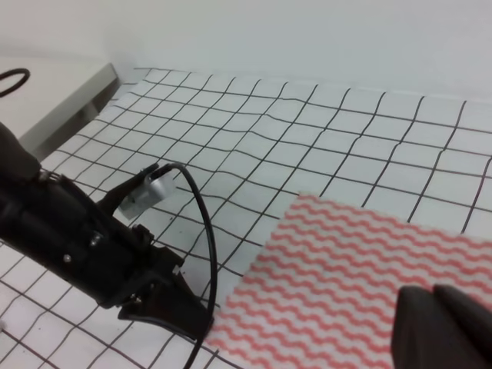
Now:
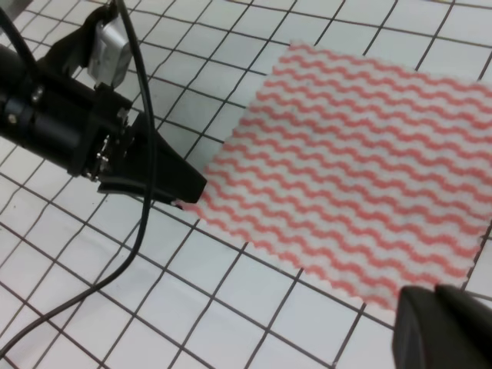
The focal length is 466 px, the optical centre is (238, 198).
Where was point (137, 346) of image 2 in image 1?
out of view
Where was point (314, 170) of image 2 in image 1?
[326, 304]
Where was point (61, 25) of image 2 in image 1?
[94, 166]
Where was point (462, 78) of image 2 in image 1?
[448, 230]
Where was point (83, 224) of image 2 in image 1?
[106, 347]
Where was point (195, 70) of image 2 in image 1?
[216, 211]
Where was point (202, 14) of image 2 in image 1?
[221, 164]
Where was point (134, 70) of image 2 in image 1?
[160, 208]
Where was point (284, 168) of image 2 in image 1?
[299, 301]
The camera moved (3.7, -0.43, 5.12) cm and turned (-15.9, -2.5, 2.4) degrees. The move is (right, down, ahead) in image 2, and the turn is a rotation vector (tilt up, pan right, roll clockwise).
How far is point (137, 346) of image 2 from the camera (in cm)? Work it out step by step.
In image 1: out of view, so can't triangulate
Depth by eye ≈ 33.3 cm
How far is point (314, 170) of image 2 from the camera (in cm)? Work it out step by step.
In image 1: (326, 304)
Lens distortion: small
Without the rotation = (326, 304) rotated by (15.9, 2.5, -2.4) degrees = (347, 169)
Shift in x = 347 − 314 = 33 px
Pixels from centre = 347 − 238 = 109 px
Depth = (focal length × move right − pixels from centre × move ahead) ÷ shift = (466 × 3.7 − 109 × 5.12) ÷ 33 = (1724.2 − 558.08) ÷ 33 = 1166.12 ÷ 33 = 35.3 cm
